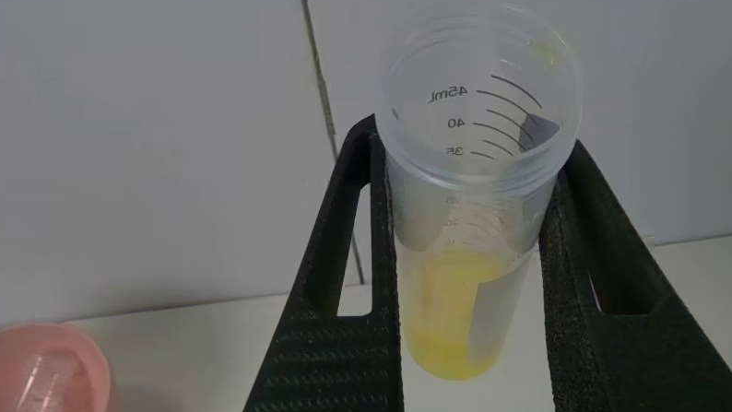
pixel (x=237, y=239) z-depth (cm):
46.8
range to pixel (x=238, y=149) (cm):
41.1
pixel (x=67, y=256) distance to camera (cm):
47.7
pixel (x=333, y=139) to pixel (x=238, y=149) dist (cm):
6.5
